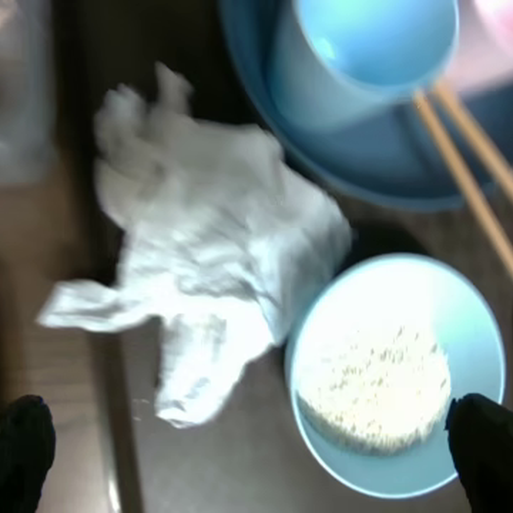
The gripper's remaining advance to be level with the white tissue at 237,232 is 14.3 centimeters.
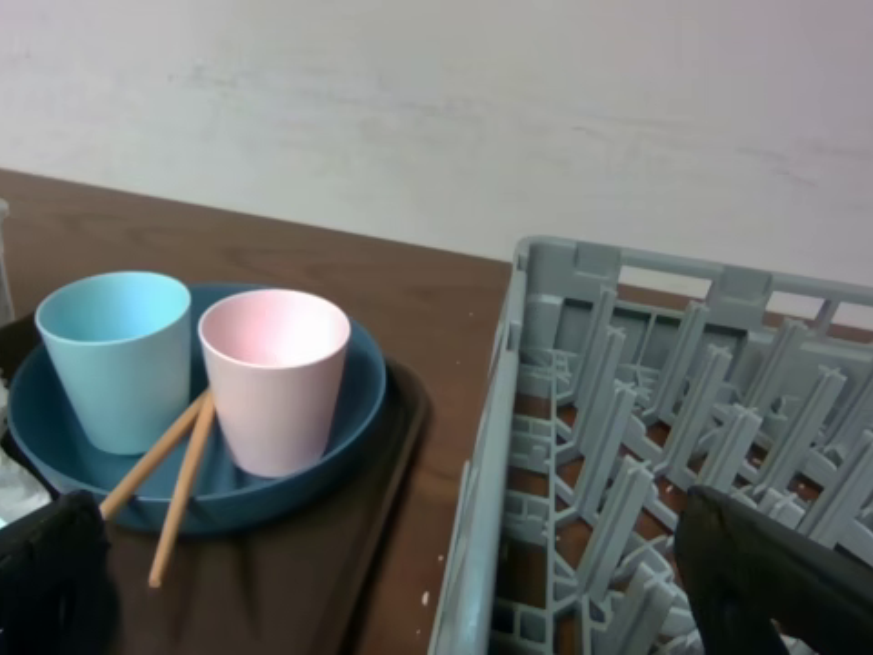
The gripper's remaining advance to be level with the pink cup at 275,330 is 22.5 centimeters.
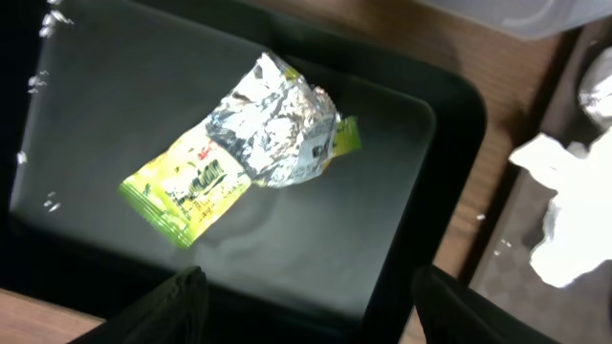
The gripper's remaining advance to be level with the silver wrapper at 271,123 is 10.3 centimeters.
